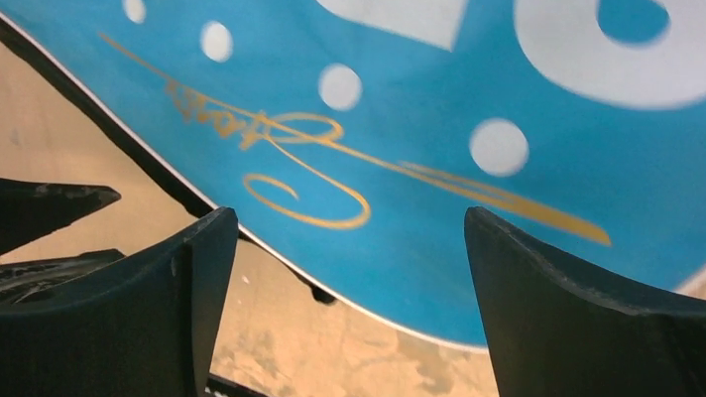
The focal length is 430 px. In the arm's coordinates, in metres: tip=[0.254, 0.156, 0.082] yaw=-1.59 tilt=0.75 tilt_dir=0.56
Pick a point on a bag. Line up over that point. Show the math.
Bag: pixel (403, 104)
Where the gripper would land: (397, 180)
Gap right in the image: about 0.001 m
Gap up in the image: about 0.032 m
Image right, in the arm's axes = (cos(yaw), sin(yaw)) = (cos(-1.59), sin(-1.59)) = (-0.019, -1.000)
Image up, in the arm's axes = (-sin(yaw), cos(yaw)) = (1.000, -0.019)
Move = gap right * image right + gap up * image up = 0.001 * (-0.019, -1.000) + 0.032 * (1.000, -0.019) = (0.032, -0.002) m
Goal = tip + move = (0.254, 0.156) + (0.032, -0.002) = (0.286, 0.154) m
Length of the move = sqrt(0.032^2 + (-0.002)^2) = 0.032 m
Already lined up (within 0.02 m)? 0.032 >= 0.02, so no
